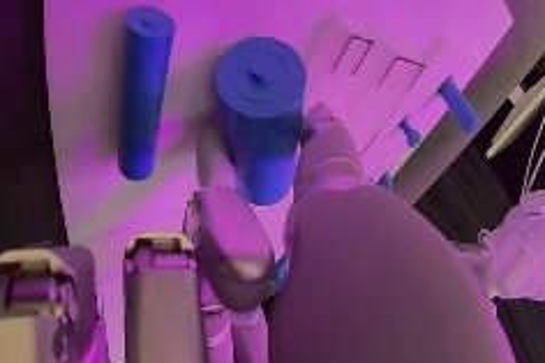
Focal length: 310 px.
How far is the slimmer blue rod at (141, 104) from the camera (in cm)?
8.6
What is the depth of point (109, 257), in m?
0.15
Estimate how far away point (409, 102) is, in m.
0.23
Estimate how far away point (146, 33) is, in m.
0.07
